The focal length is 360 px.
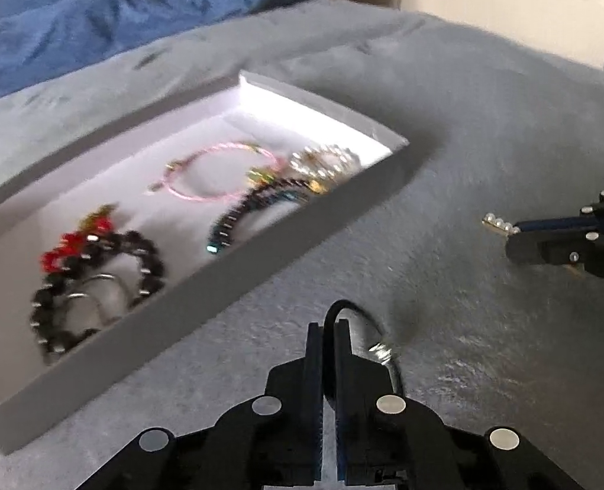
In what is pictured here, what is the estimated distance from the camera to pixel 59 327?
16.4cm

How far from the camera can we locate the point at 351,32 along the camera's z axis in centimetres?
58.6

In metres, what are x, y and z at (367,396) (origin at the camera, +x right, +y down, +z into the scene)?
(0.016, 0.037, 0.083)

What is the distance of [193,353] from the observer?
15.8 centimetres

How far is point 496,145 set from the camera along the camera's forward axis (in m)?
0.28

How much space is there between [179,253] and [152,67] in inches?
16.97

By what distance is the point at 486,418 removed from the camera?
12.6cm

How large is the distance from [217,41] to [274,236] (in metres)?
0.58

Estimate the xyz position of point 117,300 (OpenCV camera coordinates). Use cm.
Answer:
(-10.0, 3.0, 17.8)

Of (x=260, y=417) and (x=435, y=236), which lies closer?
(x=260, y=417)

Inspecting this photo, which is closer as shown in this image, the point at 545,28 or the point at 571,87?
the point at 571,87

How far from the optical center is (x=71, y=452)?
0.392ft

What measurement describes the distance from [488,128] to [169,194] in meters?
0.29

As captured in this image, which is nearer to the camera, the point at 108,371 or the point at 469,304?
the point at 108,371

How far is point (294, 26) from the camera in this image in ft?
2.10

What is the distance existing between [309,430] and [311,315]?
9.8 centimetres

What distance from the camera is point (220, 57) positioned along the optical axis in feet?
1.64
